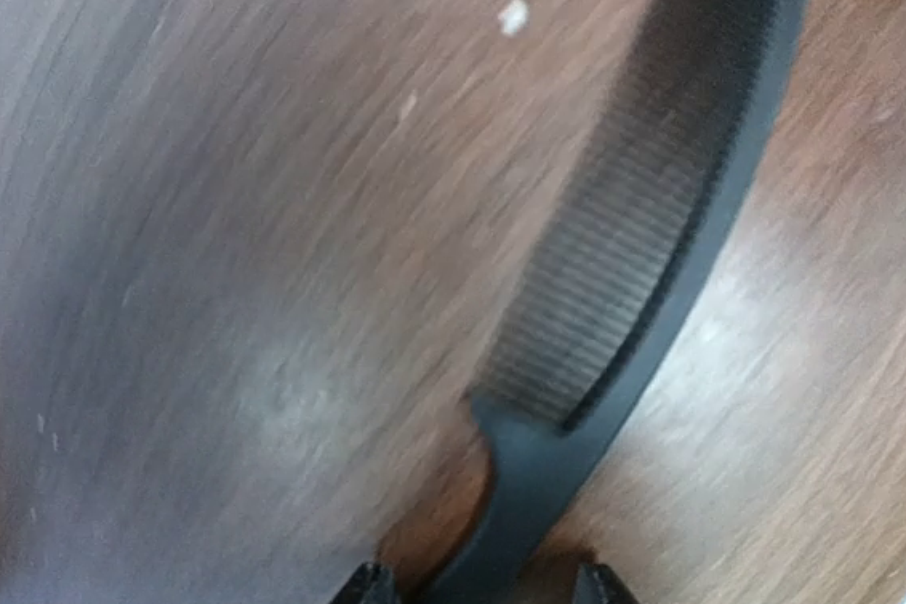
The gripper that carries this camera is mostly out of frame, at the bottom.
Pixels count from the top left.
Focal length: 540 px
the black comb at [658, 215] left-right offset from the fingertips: Right by 0.028 meters.
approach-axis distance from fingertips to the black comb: 0.021 meters.
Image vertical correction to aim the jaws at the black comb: Up.
